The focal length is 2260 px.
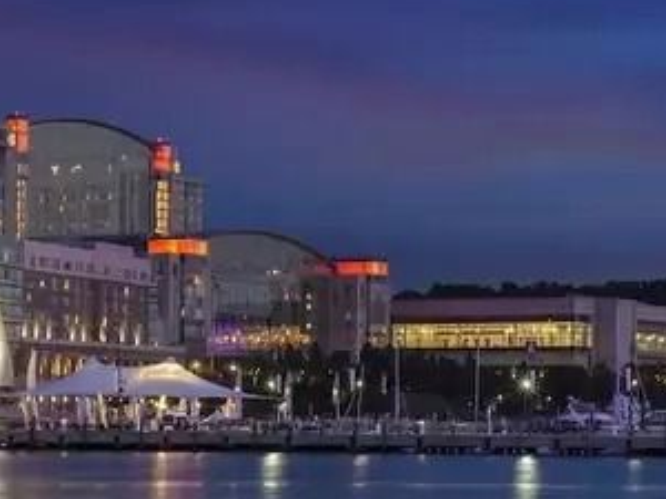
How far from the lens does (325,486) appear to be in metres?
74.2

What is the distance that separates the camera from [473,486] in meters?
73.4

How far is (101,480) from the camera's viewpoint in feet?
260

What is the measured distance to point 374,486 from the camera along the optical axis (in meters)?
74.0

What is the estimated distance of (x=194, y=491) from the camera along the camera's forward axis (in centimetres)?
7048
